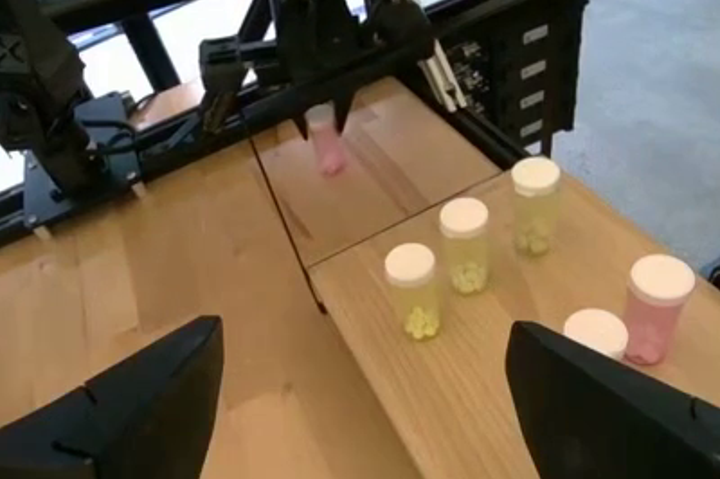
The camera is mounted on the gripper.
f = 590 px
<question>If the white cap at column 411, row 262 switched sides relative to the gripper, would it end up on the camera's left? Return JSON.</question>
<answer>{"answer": "yes"}</answer>
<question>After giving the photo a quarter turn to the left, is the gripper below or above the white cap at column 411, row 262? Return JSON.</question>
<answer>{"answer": "below"}</answer>
